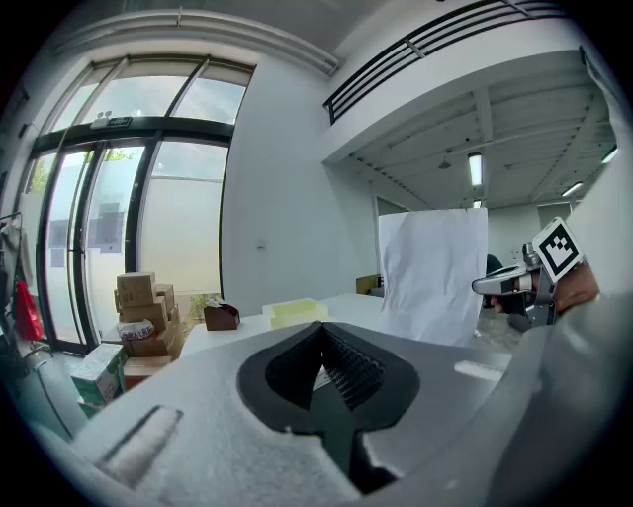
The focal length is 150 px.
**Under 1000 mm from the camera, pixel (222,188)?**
No.

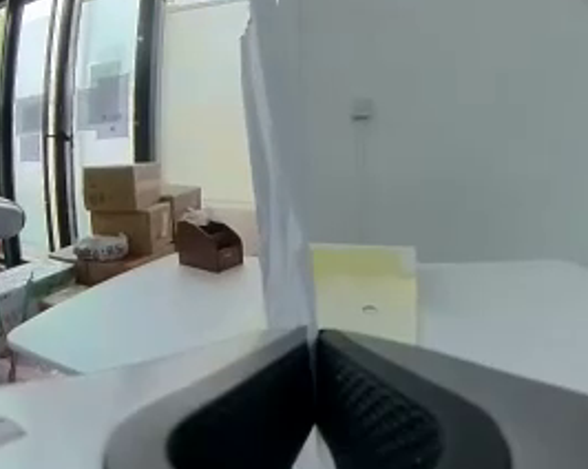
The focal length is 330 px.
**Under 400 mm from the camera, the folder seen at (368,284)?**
No.

